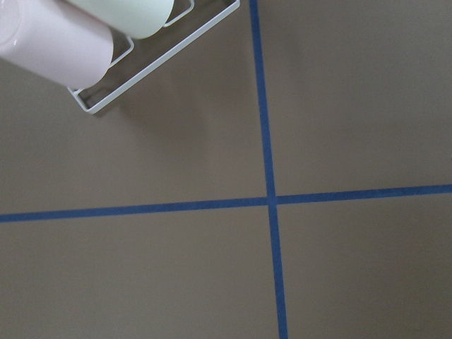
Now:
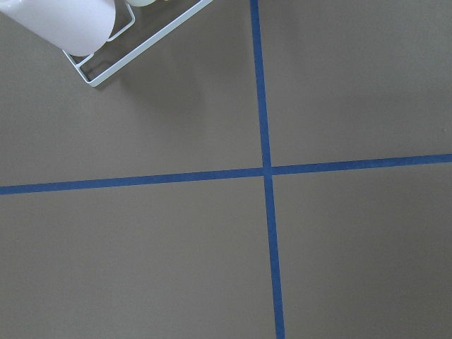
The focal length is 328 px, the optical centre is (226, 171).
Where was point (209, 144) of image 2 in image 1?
[211, 173]
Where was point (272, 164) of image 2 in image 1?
[277, 194]
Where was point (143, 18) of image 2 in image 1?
[143, 44]
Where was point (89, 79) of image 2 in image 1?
[87, 106]
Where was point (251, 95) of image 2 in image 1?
[254, 123]
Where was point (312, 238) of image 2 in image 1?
[317, 269]
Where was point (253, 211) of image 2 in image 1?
[257, 242]
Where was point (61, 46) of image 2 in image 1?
[59, 82]
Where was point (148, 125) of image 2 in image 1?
[149, 153]
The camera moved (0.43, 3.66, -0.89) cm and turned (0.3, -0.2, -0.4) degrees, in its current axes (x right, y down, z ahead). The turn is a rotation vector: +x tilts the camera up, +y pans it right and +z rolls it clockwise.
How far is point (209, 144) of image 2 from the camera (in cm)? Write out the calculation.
In image 1: (211, 173)
Lens distortion: small
Corrected for the turn = (211, 173) rotated by (-0.3, 0.2, 0.4) degrees = (212, 175)
Shift in y = 175 - 144 = 31 px
Pixels from centre = 175 - 171 = 4 px
Depth = (focal length · move down - pixels from centre · move ahead) / shift = (328 · 3.66 - 4 · (-0.89)) / 31 = (1200.48 - (-3.56)) / 31 = 1204.04 / 31 = 38.8 cm
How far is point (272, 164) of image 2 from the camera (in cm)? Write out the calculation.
In image 1: (277, 194)
Lens distortion: small
Corrected for the turn = (277, 194) rotated by (-0.3, 0.2, 0.4) degrees = (278, 196)
Shift in y = 196 - 164 = 32 px
Pixels from centre = 196 - 171 = 25 px
Depth = (focal length · move down - pixels from centre · move ahead) / shift = (328 · 3.66 - 25 · (-0.89)) / 32 = (1200.48 - (-22.25)) / 32 = 1222.73 / 32 = 38.2 cm
